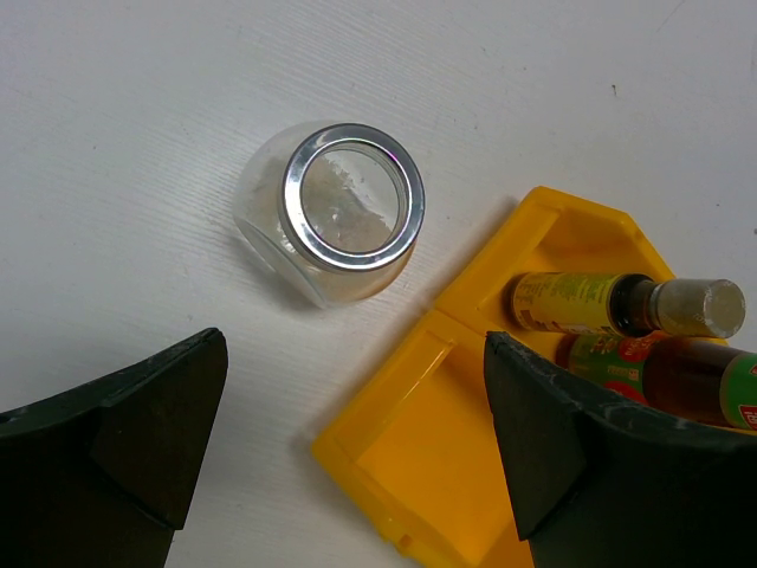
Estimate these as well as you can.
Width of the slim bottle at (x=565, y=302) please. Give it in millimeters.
I'd estimate 33mm.
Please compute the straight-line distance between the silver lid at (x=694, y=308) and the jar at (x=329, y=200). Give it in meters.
Just about 0.176m.
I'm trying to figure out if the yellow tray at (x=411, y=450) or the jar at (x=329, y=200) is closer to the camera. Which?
It looks like the jar is nearer.
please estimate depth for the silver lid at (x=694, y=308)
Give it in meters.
Somewhere near 0.213m.
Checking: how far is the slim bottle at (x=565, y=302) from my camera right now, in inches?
It's 11.3in away.
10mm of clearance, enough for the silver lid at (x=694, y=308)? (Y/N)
N.
